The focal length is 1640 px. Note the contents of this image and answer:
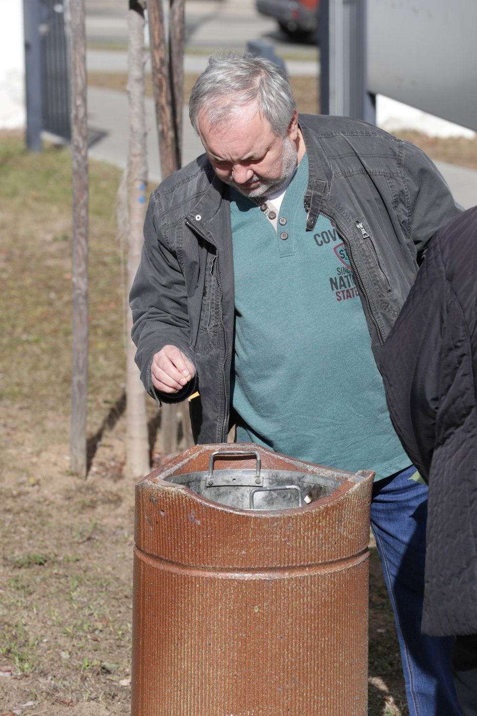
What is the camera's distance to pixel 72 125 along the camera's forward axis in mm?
7836

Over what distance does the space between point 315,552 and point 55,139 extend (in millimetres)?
20504

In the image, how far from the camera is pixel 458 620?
3051 mm

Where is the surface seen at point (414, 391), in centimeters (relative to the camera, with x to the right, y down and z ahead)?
(34, 7, 314)

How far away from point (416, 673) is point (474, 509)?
1.61 m

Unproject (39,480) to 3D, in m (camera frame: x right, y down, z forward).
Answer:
(-1.01, 0.63, 8.35)

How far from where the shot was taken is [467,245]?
293 centimetres

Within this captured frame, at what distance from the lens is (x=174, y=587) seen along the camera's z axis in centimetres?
336

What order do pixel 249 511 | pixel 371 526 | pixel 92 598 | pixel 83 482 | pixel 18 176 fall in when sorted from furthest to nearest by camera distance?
1. pixel 18 176
2. pixel 83 482
3. pixel 92 598
4. pixel 371 526
5. pixel 249 511

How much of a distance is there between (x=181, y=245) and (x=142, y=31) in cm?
340

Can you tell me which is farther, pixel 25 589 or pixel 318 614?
pixel 25 589

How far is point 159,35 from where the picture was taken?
695 cm

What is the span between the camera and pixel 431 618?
3.12 metres

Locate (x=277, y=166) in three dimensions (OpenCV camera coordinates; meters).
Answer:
(0.10, -0.48, 4.08)

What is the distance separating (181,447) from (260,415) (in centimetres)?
448

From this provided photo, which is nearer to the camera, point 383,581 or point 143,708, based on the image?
point 143,708

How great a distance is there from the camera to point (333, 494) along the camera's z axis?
3.39 metres

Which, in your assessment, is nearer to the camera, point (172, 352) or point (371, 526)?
point (172, 352)

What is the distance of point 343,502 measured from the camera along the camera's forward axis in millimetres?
3354

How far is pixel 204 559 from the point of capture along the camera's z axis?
3293 mm

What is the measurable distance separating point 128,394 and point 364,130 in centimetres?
394

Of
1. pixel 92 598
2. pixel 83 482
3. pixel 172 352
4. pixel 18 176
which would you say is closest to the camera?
pixel 172 352

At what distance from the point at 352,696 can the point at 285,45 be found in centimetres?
4220
